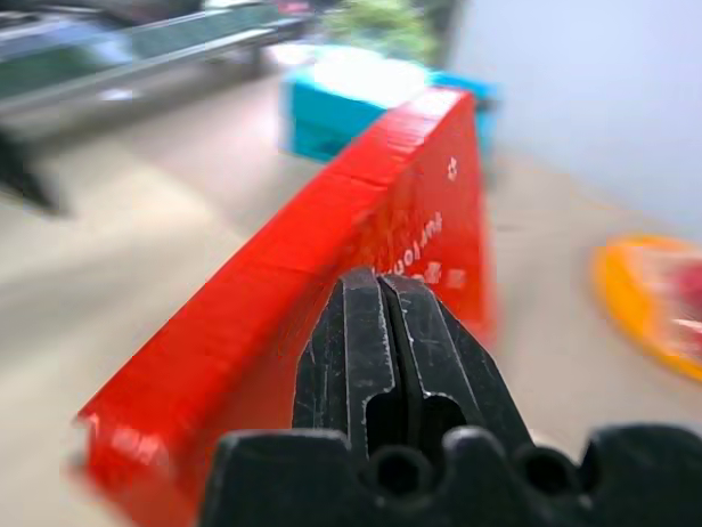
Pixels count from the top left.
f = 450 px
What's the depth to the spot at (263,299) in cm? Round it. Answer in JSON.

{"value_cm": 14}

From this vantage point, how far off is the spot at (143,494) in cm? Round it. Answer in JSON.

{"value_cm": 11}

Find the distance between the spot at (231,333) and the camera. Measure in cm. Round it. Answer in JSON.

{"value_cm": 13}

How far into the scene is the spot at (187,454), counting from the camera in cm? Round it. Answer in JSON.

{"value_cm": 11}

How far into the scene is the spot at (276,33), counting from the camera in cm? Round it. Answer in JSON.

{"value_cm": 68}

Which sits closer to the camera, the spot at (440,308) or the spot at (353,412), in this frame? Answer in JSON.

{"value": "spot at (353,412)"}

